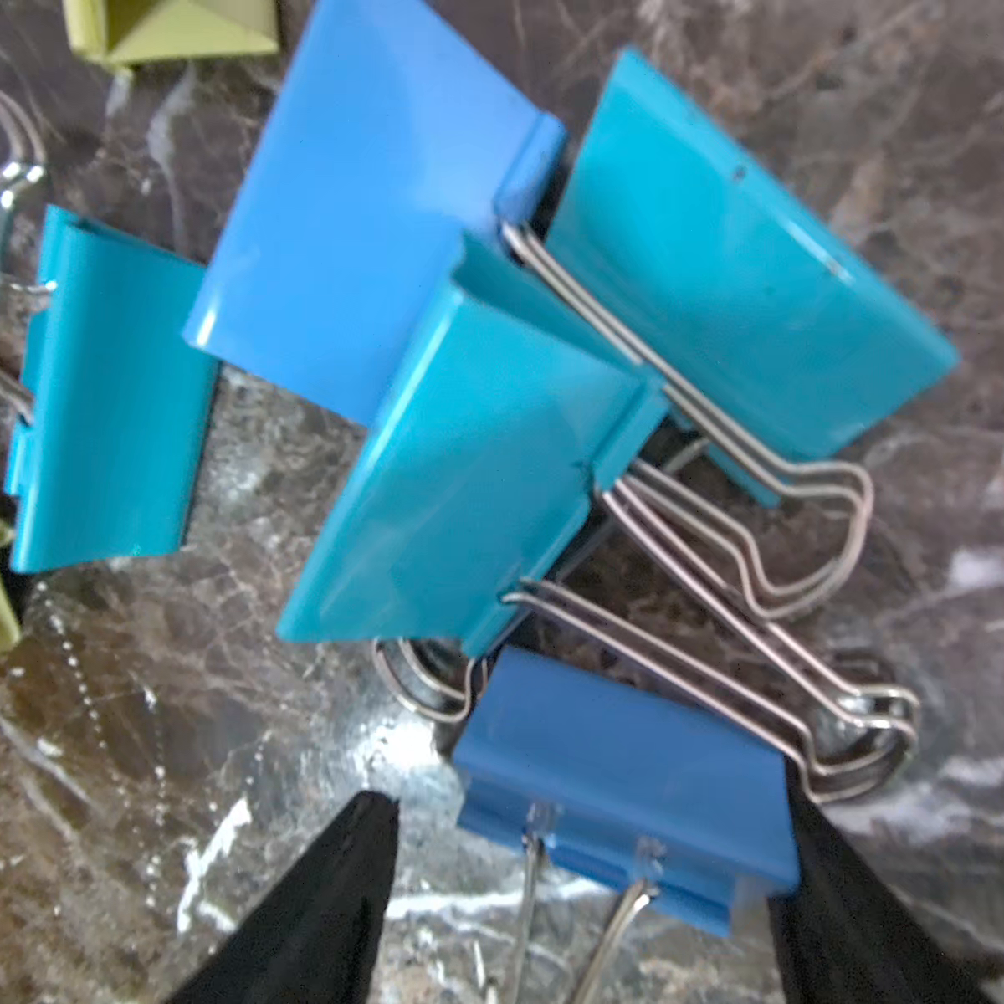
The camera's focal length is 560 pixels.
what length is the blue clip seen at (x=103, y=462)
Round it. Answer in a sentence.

That's around 5 cm.

